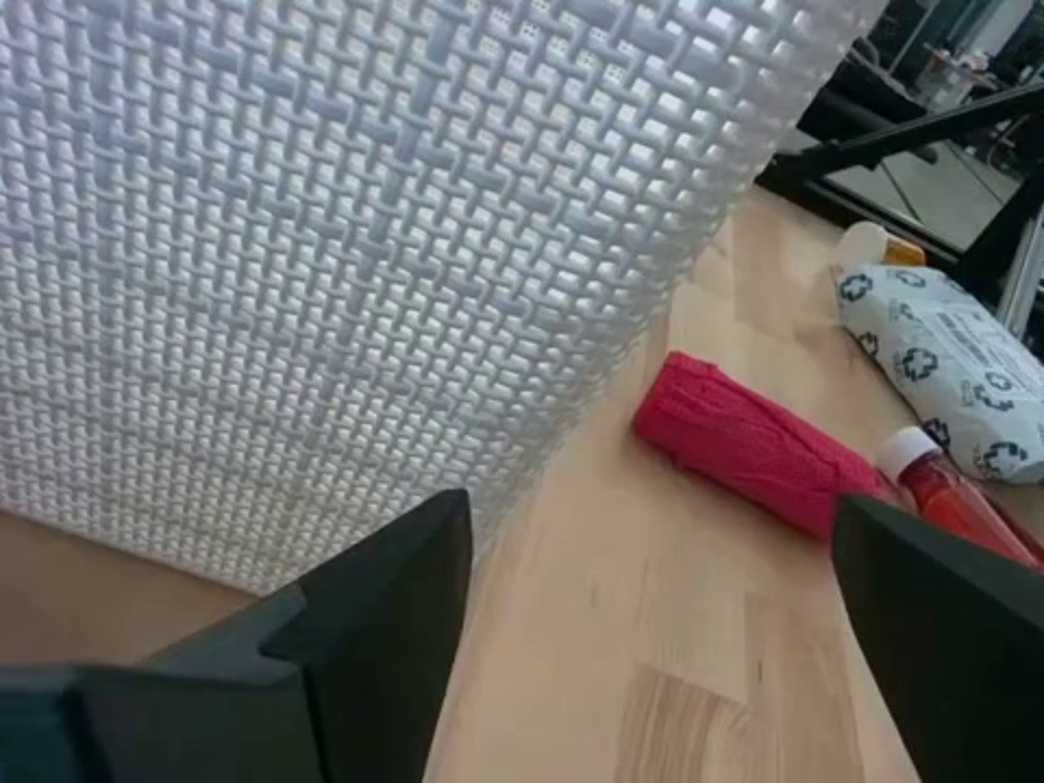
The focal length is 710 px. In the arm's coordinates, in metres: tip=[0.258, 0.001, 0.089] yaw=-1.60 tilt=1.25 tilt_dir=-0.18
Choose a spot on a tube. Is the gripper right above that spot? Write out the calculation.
Tube: at (753, 444)
Where the gripper would land: below the image
Error right in the image ≈ 0.107 m
Error up in the image ≈ 0.149 m
Image right, in the arm's axes = (cos(yaw), sin(yaw)) = (cos(-1.60), sin(-1.60)) = (-0.029, -1.000)
Image up, in the arm's axes = (-sin(yaw), cos(yaw)) = (1.000, -0.029)
Move = error right × image right + error up × image up = 0.107 × (-0.029, -1.000) + 0.149 × (1.000, -0.029) = (0.146, -0.111) m
Target = tip + move = (0.258, 0.001) + (0.146, -0.111) = (0.404, -0.110) m
Distance to move = √(0.146² + (-0.111)²) = 0.183 m
Lined up (within 0.02 m)? 0.183 ≥ 0.02, so no
